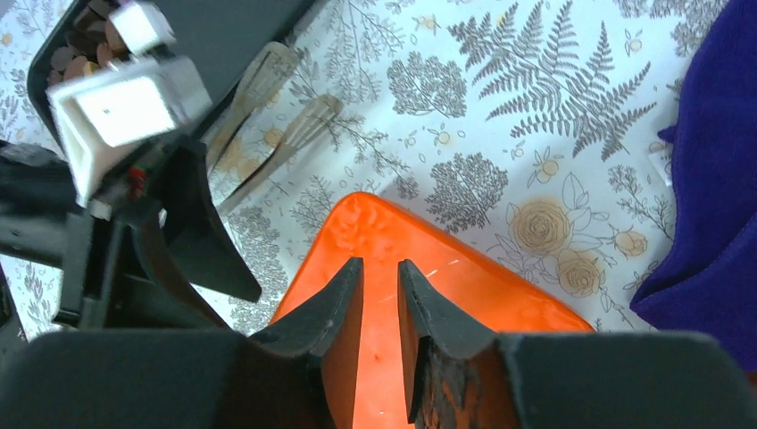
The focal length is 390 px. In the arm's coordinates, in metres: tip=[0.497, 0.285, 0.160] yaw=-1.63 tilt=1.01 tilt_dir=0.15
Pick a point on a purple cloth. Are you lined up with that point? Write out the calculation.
Purple cloth: at (697, 295)
Going straight down, the gripper lands at: (444, 261)
Offset right in the picture ≈ 0.152 m
Offset up in the picture ≈ -0.019 m
Picture right, in the arm's axes = (cos(yaw), sin(yaw)) = (cos(-1.63), sin(-1.63)) = (-0.059, -0.998)
Picture up, in the arm's axes = (-sin(yaw), cos(yaw)) = (0.998, -0.059)
Move = offset right × picture right + offset up × picture up = 0.152 × (-0.059, -0.998) + (-0.019) × (0.998, -0.059) = (-0.028, -0.151) m
Target = tip + move = (0.497, 0.285) + (-0.028, -0.151) = (0.469, 0.134) m
Distance to move = √((-0.028)² + (-0.151)²) = 0.154 m
Lined up (within 0.02 m)? 0.154 ≥ 0.02, so no
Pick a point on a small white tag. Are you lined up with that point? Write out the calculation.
Small white tag: at (661, 158)
Going straight down, the gripper lands at: (444, 261)
Offset right in the picture ≈ 0.145 m
Offset up in the picture ≈ 0.068 m
Picture right, in the arm's axes = (cos(yaw), sin(yaw)) = (cos(-1.63), sin(-1.63)) = (-0.059, -0.998)
Picture up, in the arm's axes = (-sin(yaw), cos(yaw)) = (0.998, -0.059)
Move = offset right × picture right + offset up × picture up = 0.145 × (-0.059, -0.998) + 0.068 × (0.998, -0.059) = (0.059, -0.149) m
Target = tip + move = (0.497, 0.285) + (0.059, -0.149) = (0.556, 0.136) m
Distance to move = √(0.059² + (-0.149)²) = 0.160 m
Lined up (within 0.02 m)? 0.160 ≥ 0.02, so no
